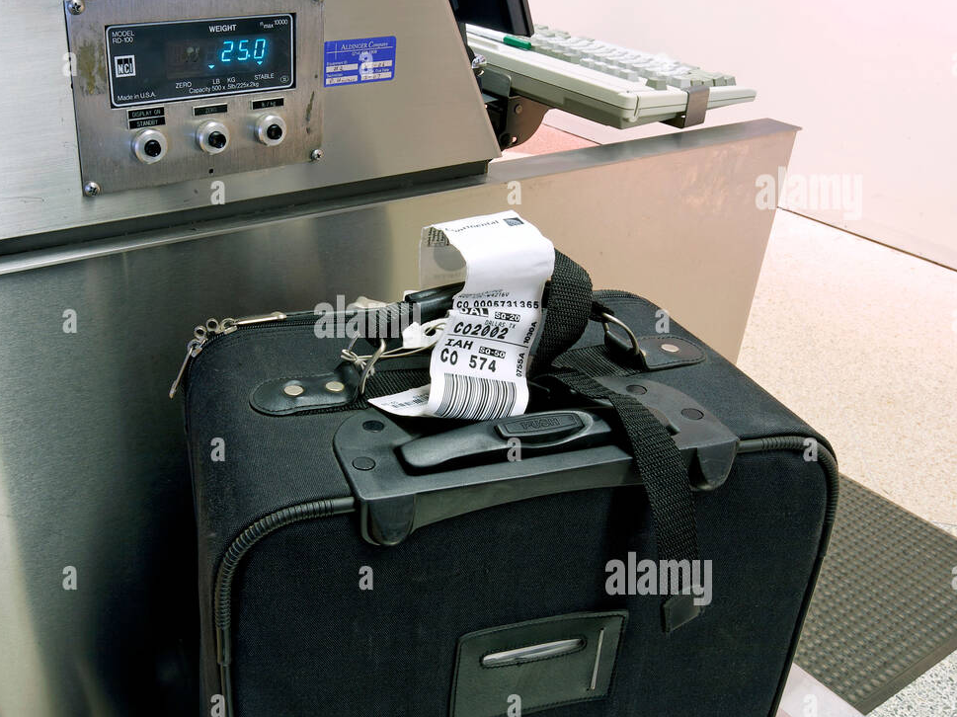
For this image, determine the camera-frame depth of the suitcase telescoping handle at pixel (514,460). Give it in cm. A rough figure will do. The estimated depth of the suitcase telescoping handle at pixel (514,460) from the camera is 89 centimeters.
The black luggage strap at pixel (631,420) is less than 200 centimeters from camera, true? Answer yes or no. Yes.
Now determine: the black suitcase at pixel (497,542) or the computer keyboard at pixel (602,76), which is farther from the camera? For the black suitcase at pixel (497,542) versus the computer keyboard at pixel (602,76), the deeper object is the computer keyboard.
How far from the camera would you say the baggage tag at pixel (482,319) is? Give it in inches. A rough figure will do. Looking through the camera, the baggage tag at pixel (482,319) is about 37 inches away.
